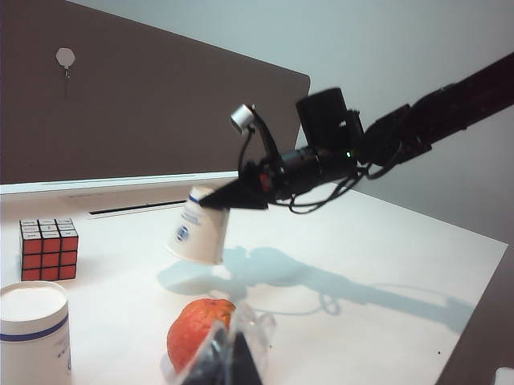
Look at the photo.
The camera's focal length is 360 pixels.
From where this photo was taken, how far away is the held cup? Tell me briefly. -> Roughly 0.448 metres from the viewpoint.
How far is the held cup displaced sideways from the gripper fingers? Tell me briefly. -> Around 0.071 metres to the left.
